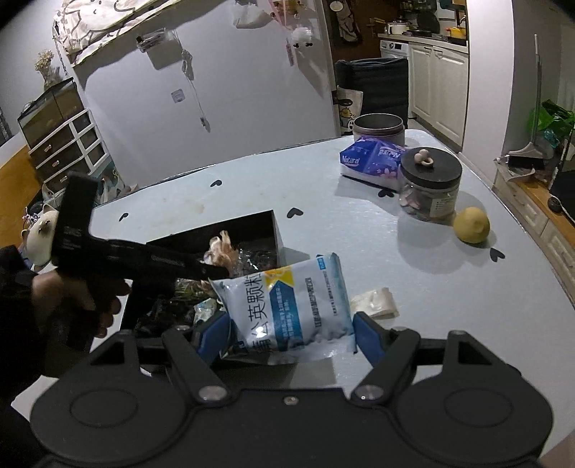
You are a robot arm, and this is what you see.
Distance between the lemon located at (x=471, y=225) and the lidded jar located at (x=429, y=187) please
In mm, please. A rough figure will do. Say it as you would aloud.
Eighty millimetres

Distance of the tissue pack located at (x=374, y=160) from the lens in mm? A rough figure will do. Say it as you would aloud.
Four hundred twenty-four millimetres

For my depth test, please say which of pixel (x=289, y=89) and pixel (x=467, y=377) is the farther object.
Pixel (x=289, y=89)

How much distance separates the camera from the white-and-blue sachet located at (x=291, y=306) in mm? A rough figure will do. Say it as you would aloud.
One hundred thirty-two millimetres

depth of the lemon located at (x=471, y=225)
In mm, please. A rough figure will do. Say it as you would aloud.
Three hundred nine millimetres

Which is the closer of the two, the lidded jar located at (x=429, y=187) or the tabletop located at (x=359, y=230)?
The lidded jar

